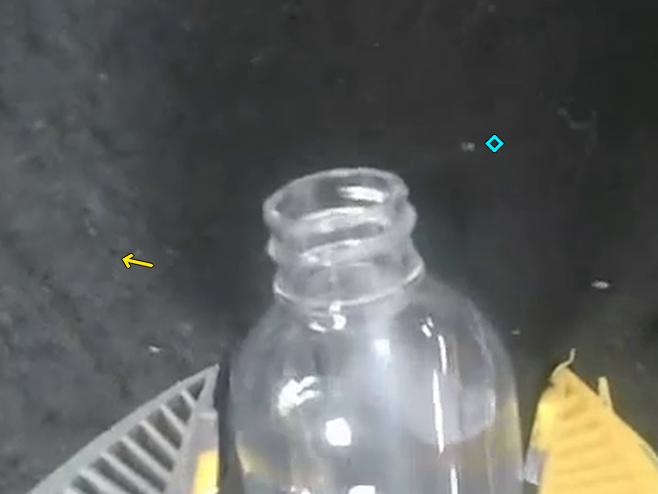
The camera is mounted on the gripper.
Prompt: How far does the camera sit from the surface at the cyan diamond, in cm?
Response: approx. 12.3 cm

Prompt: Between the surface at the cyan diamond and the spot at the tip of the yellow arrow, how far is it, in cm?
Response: approx. 6.2 cm

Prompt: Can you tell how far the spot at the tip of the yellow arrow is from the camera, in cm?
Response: approx. 12.7 cm

